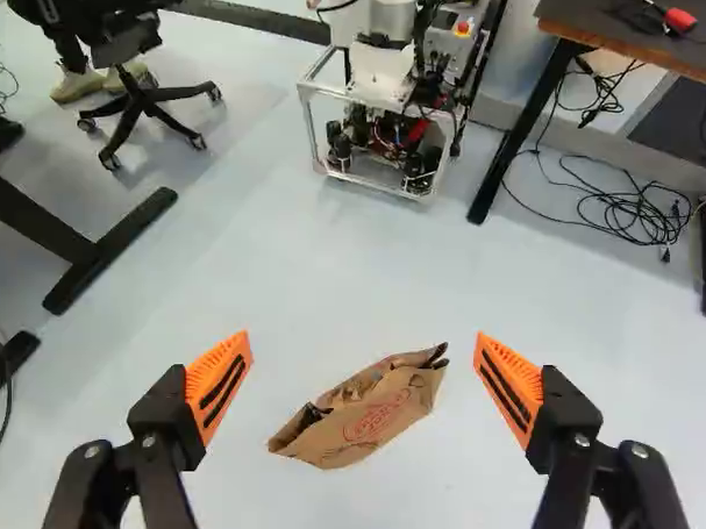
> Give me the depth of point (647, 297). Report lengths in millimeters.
926 millimeters
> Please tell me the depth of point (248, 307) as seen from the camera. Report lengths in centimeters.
94.7 centimeters
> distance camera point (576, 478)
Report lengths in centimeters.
8.4 centimeters
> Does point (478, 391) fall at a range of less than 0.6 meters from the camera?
no
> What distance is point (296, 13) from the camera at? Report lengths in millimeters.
1948 millimeters
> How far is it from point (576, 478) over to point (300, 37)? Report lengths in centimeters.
229.9 centimeters
